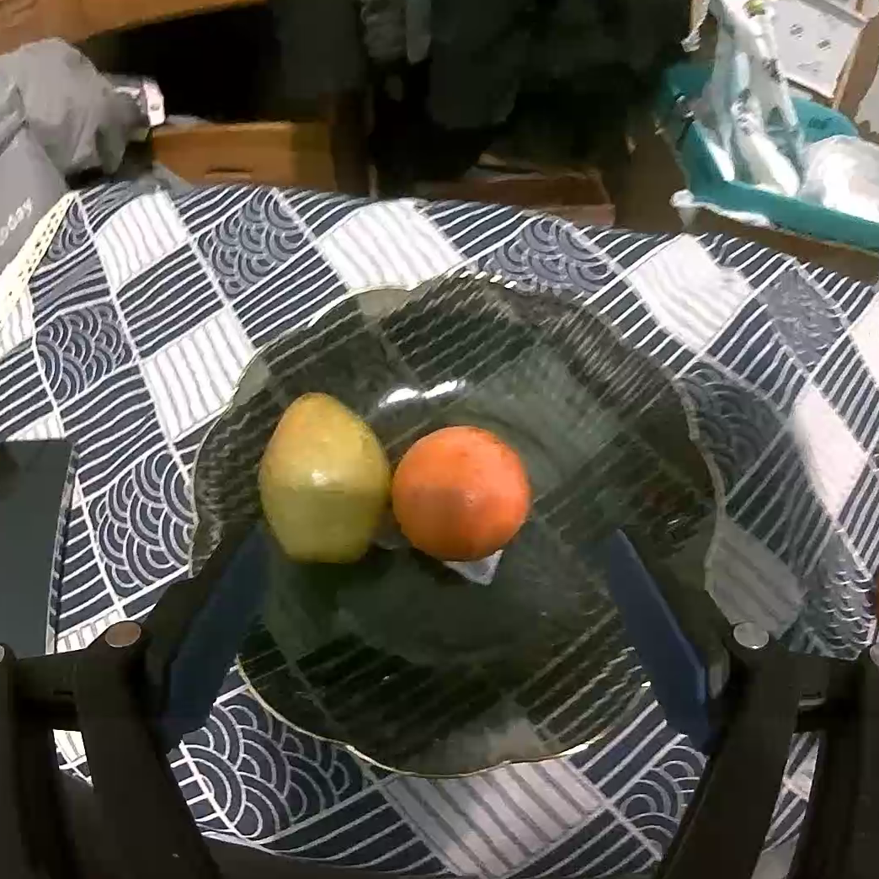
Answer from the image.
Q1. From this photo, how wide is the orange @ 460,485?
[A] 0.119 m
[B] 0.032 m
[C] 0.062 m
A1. C

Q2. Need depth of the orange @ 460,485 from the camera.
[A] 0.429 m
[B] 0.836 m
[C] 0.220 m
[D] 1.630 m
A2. C

